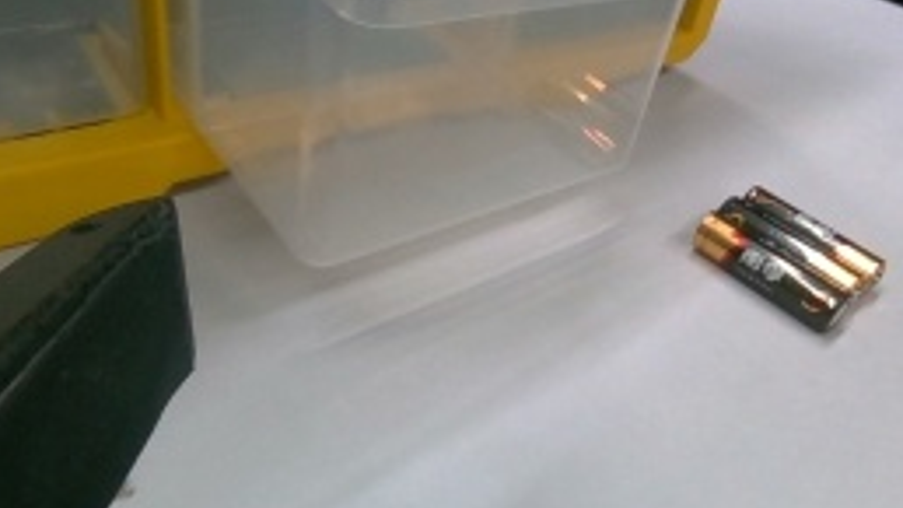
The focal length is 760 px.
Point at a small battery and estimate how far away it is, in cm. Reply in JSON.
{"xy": [771, 275], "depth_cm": 23.6}
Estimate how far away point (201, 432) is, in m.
0.168
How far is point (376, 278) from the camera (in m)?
0.218
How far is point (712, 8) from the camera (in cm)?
36.5
